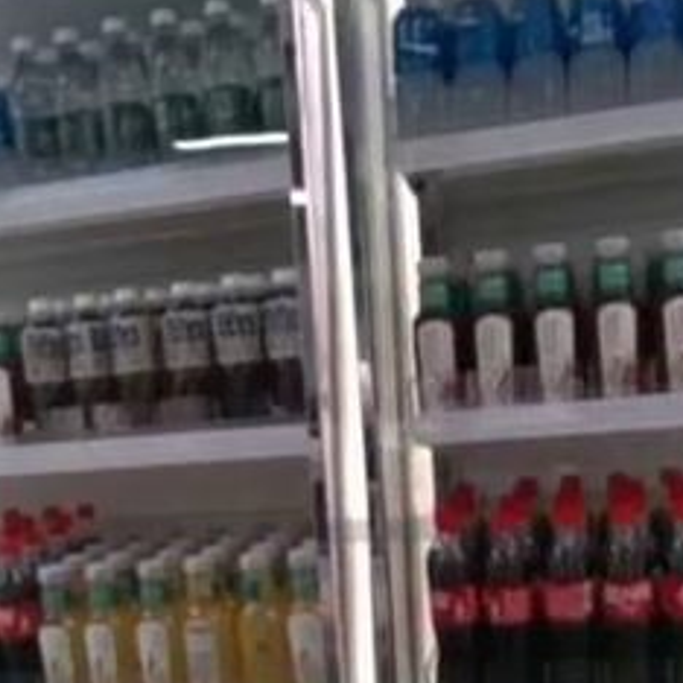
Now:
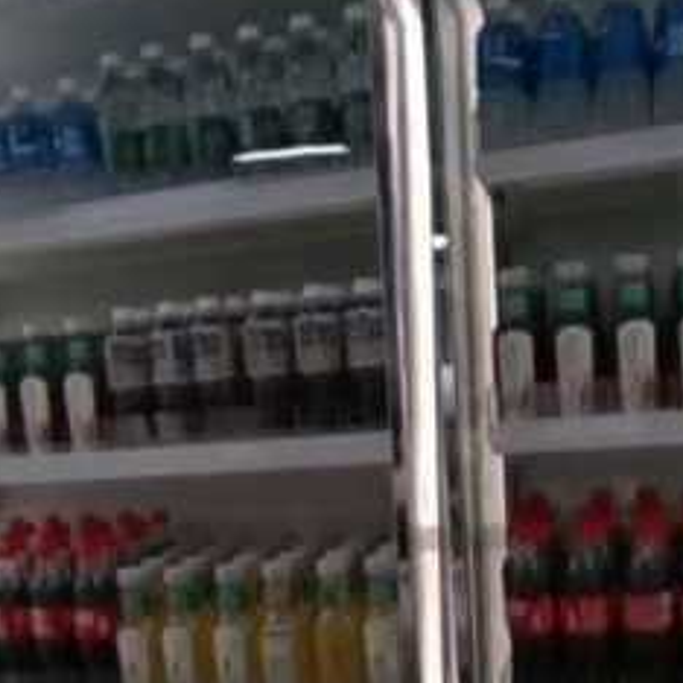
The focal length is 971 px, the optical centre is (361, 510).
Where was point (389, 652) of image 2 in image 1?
[314, 646]
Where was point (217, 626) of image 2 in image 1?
[140, 622]
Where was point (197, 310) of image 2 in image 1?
[115, 302]
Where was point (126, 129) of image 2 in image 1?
[39, 116]
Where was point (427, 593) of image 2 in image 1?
[352, 586]
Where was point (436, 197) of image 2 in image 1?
[353, 185]
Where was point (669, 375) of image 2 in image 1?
[588, 364]
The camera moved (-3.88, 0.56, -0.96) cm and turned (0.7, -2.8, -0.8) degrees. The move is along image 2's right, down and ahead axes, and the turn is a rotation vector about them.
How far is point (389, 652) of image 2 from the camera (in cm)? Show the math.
In image 1: (314, 646)
Lens distortion: small
Corrected for the turn = (314, 646) rotated by (-0.7, 2.8, 0.8) degrees = (359, 658)
Parallax in x = 359 − 389 = -30 px
Pixels from centre = 359 − 361 = -2 px
Depth = (focal length × move right − pixels from centre × move ahead) / parallax = (971 × (-3.88) − (-2) × (-0.96)) / (-30) = (-3767.48 − 1.92) / (-30) = -3769.4 / (-30) = 125.6 cm
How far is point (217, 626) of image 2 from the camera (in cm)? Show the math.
In image 1: (140, 622)
Lens distortion: small
Corrected for the turn = (140, 622) rotated by (-0.7, 2.8, 0.8) degrees = (188, 630)
Parallax in x = 188 − 217 = -29 px
Pixels from centre = 188 − 361 = -173 px
Depth = (focal length × move right − pixels from centre × move ahead) / parallax = (971 × (-3.88) − (-173) × (-0.96)) / (-29) = (-3767.48 − 166.08) / (-29) = -3933.56 / (-29) = 135.6 cm
